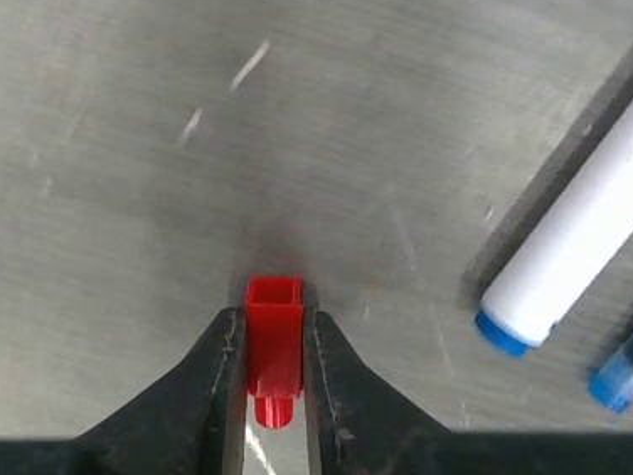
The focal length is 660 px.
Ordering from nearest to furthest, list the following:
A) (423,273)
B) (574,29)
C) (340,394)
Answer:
(340,394) → (574,29) → (423,273)

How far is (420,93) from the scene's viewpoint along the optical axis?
133 millimetres

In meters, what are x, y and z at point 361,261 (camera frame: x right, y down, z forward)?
(0.010, 0.005, 0.148)

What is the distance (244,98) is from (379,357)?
0.068m

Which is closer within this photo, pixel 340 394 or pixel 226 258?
pixel 340 394

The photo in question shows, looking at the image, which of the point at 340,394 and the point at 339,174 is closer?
the point at 340,394

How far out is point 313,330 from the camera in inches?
4.95

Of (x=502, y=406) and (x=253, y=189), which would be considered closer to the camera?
(x=253, y=189)

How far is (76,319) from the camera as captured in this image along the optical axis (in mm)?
153

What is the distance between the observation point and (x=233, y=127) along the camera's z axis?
0.136 m

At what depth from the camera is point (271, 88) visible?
0.133 m

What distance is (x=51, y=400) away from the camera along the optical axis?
6.41 inches

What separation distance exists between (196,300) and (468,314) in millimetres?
63

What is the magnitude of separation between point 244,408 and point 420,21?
81 millimetres

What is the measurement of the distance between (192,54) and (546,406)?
0.116 m

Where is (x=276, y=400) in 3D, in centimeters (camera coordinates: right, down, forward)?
(-0.9, 3.5, 14.3)

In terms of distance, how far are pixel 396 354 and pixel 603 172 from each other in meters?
0.061

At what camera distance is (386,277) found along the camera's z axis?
5.88 inches

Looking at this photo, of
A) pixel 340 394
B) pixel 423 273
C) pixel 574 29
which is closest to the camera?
pixel 340 394

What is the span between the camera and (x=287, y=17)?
0.128 metres

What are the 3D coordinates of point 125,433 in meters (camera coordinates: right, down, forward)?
(-0.023, 0.023, 0.077)

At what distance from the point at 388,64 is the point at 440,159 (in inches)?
0.88

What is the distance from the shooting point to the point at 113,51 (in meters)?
0.130
